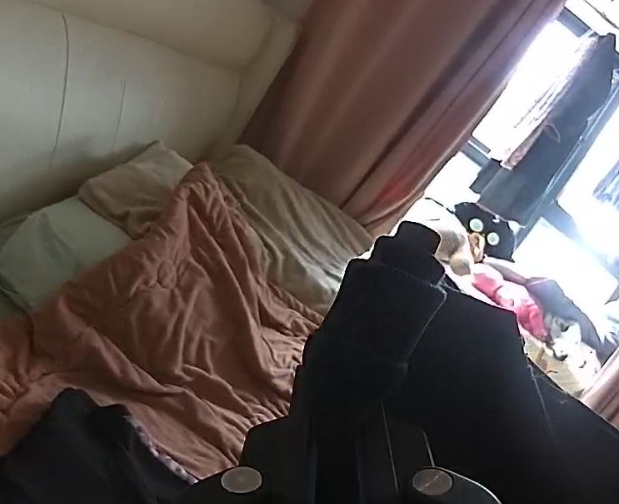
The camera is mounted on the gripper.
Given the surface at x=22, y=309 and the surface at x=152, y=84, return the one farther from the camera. surface at x=152, y=84
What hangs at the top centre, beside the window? It is a long pinkish-brown curtain.
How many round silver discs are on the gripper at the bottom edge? Two
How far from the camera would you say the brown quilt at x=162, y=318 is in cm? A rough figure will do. 79
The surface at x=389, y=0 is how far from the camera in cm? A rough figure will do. 169
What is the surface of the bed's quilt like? Soft and wrinkled
